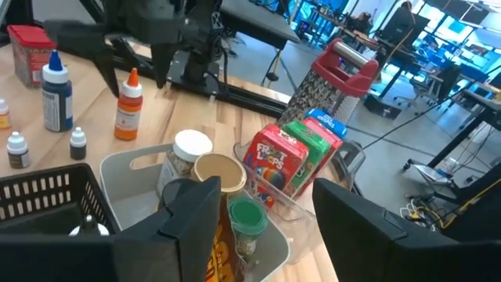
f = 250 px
In this image, the depth of the small dropper bottle at (77, 140) is roughly 13.1 in.
The approach-axis offset between the TCP and the seasoning packet at (227, 265) is 2.3 in.
For the TCP to aim directly at the seasoning packet at (227, 265), the required in-plane correction is 1.1 in left and 4.2 in down.
In the end effector's own frame, reaching the black basket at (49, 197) takes a move of 9.0 in left, 3.8 in down and 5.5 in forward.
With respect to the fingers, the smooth grey plastic tray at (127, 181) is located on the left.
The lateral correction needed for the small dropper bottle at (77, 140) is to the left.
